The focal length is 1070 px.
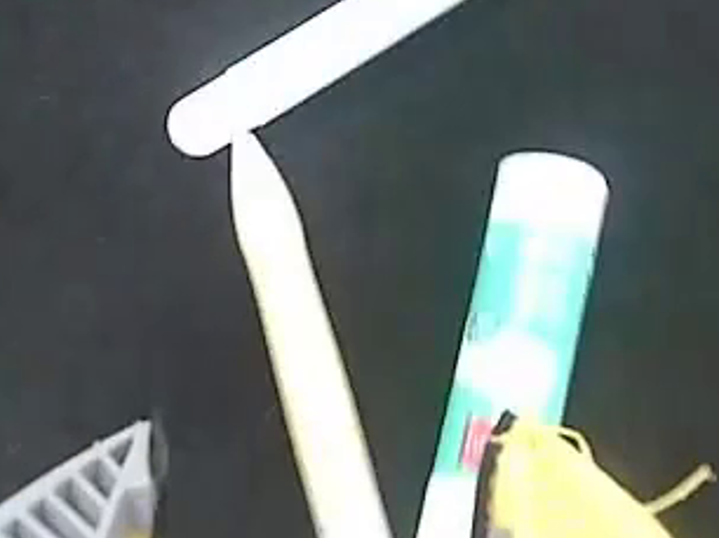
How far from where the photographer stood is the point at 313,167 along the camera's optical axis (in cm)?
20.6

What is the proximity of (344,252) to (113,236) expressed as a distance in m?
0.044

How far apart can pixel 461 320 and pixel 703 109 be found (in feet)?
0.234

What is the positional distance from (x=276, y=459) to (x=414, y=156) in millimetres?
65

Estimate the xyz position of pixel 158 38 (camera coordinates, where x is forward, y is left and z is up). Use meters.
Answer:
(0.201, 0.038, 0.044)

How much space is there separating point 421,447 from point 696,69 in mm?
100

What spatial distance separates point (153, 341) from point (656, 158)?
0.111 meters

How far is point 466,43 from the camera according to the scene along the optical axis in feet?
0.719

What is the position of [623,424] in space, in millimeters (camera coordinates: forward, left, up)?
(220, -51, -30)

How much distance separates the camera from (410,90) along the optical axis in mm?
214

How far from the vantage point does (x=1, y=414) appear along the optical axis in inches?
7.23

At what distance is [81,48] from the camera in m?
0.196

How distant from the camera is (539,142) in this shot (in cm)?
22.1

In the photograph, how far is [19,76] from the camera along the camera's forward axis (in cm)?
19.2

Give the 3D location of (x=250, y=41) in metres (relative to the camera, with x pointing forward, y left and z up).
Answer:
(0.206, 0.021, 0.044)

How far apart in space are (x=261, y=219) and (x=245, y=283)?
0.58 inches

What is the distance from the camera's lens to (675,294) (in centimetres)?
22.7

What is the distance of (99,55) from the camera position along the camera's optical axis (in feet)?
0.646
